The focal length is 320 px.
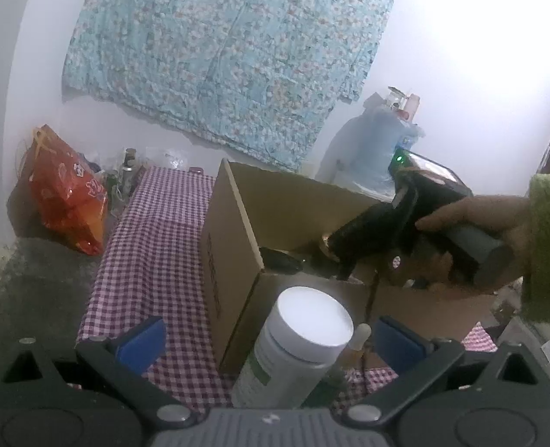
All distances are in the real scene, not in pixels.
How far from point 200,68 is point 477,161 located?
1973 millimetres

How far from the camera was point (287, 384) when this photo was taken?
6.75 inches

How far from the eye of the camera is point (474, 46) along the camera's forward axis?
1.558 m

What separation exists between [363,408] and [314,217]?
397 millimetres

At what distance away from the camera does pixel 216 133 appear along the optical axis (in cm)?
145.8

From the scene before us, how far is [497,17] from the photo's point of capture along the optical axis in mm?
1491

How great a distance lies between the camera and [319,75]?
4.758 ft

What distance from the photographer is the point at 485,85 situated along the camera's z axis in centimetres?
172.0

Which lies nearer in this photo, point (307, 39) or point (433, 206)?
point (433, 206)

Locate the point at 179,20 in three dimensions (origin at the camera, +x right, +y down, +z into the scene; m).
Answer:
(-0.405, -0.884, 1.138)

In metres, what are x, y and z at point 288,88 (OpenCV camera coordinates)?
(0.067, -0.650, 1.449)

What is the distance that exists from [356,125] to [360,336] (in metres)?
1.627

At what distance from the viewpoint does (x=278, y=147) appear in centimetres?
158.3

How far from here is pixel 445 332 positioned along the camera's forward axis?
0.995ft

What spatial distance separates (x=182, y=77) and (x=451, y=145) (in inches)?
66.99

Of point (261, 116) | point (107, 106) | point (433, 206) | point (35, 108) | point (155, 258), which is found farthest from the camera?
point (261, 116)

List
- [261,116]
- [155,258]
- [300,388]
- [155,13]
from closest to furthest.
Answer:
[300,388]
[155,258]
[155,13]
[261,116]

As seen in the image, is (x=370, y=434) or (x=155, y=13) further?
(x=155, y=13)

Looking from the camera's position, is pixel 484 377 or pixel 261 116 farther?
pixel 261 116

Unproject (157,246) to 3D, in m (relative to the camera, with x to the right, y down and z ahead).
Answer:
(-0.138, 0.026, 0.357)

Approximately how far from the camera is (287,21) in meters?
1.273

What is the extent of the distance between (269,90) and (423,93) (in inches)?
37.09

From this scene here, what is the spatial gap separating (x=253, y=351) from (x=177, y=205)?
32.8 cm
